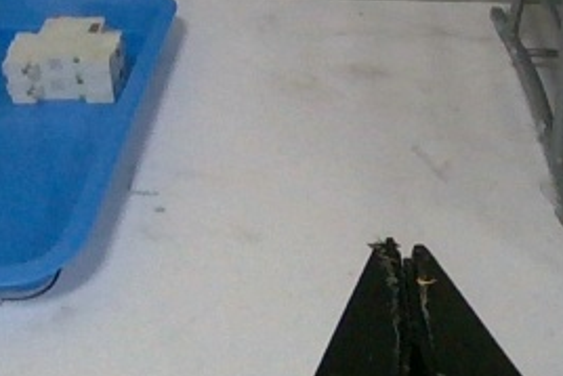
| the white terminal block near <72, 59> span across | 8 centimeters |
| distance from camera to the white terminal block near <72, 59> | 59 centimeters |
